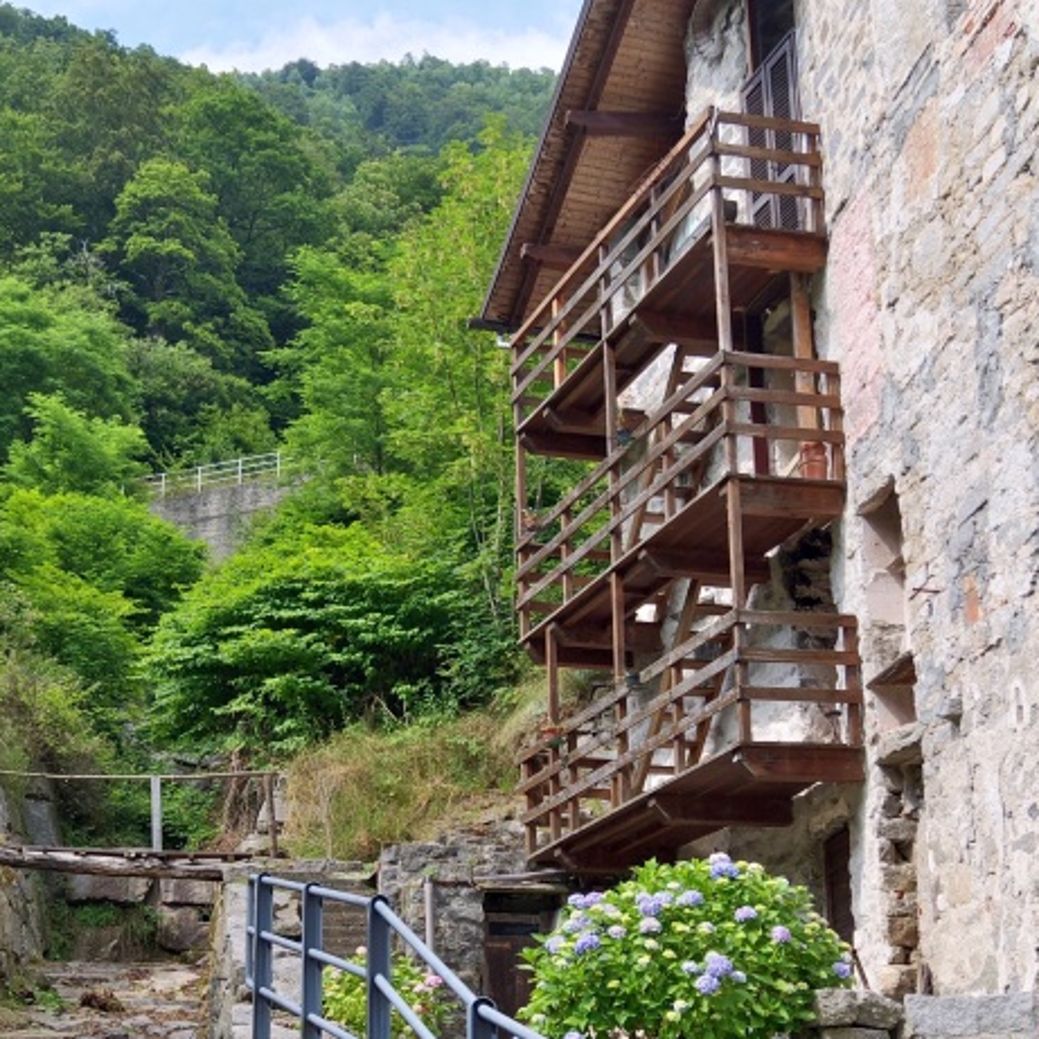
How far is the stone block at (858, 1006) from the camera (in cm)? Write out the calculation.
Edges: (814, 1007), (901, 1010)
Actual size ≈ 35.7 cm
Size in the image = √((901 − 814)² + (1010 − 1007)²) = 87 px
Focal length ≈ 1820 px
Depth = focal length × actual size ÷ size in the image = 1820 × 35.7 ÷ 87 = 746.8 cm
